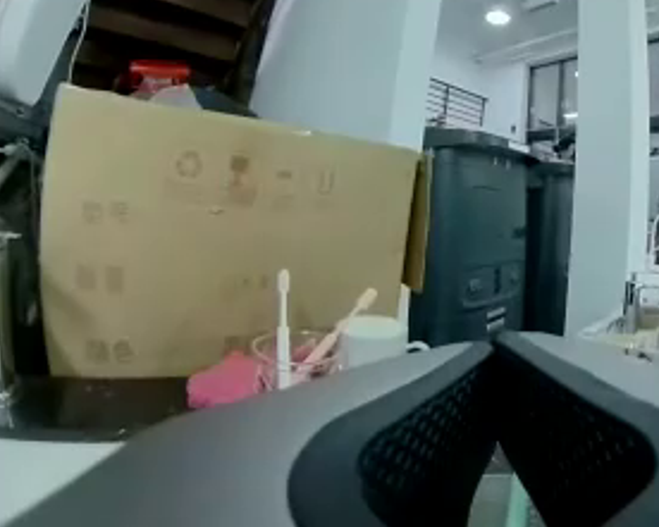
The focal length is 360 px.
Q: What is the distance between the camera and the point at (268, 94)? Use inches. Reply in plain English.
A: The depth of the point at (268, 94) is 71.5 inches.
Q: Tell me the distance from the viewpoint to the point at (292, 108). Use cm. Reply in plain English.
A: The distance from the camera to the point at (292, 108) is 139.6 centimeters.
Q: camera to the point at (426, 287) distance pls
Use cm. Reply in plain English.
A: Along the camera's viewing axis, the point at (426, 287) is 106.6 centimeters out.
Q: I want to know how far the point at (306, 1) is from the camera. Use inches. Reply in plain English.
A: Measured from the camera, the point at (306, 1) is 56.6 inches away.
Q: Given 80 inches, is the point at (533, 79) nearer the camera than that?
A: No
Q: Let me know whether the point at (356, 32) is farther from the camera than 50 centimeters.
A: Yes
